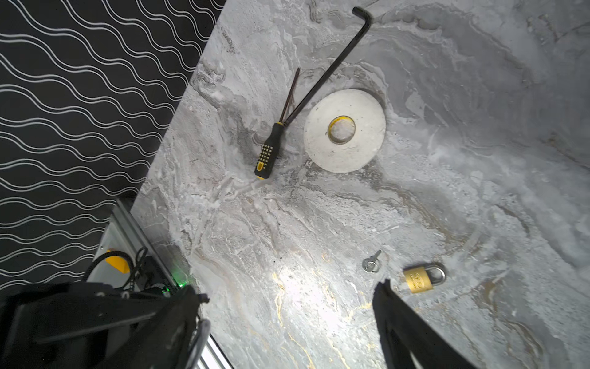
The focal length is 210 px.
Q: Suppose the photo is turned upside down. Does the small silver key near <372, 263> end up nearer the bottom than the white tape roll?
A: No
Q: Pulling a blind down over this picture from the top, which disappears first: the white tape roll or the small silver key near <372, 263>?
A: The white tape roll
